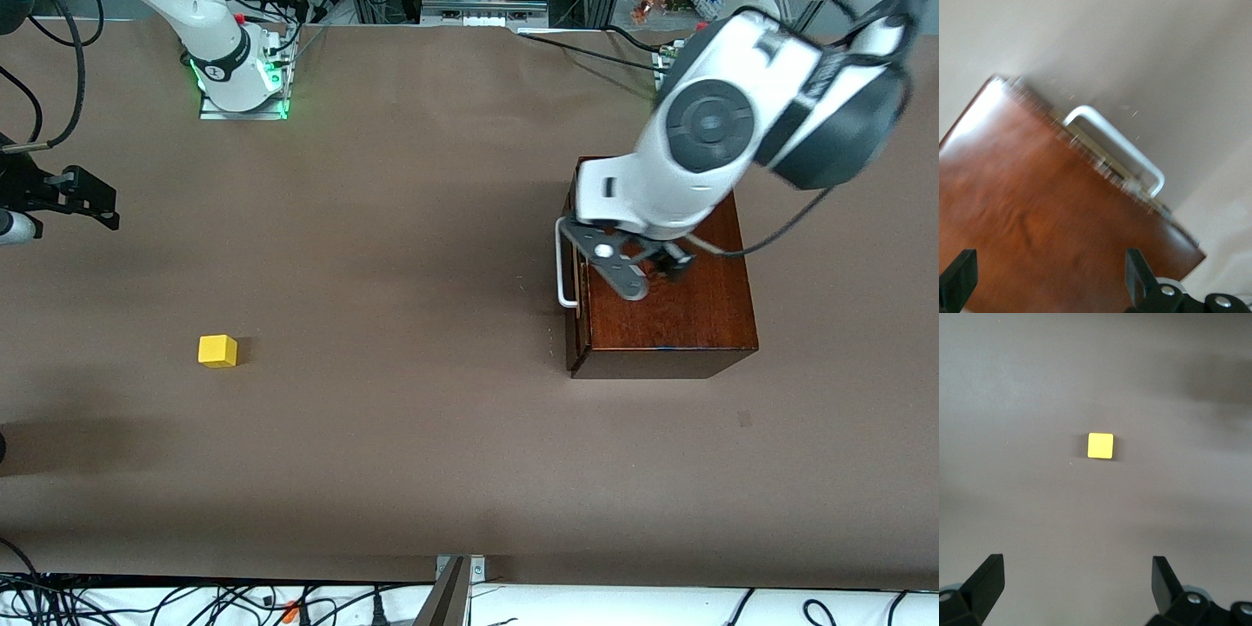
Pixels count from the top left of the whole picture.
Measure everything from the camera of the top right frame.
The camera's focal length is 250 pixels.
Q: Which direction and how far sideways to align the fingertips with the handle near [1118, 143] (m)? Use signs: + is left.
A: -0.108
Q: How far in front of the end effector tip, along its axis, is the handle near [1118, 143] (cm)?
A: 33.0
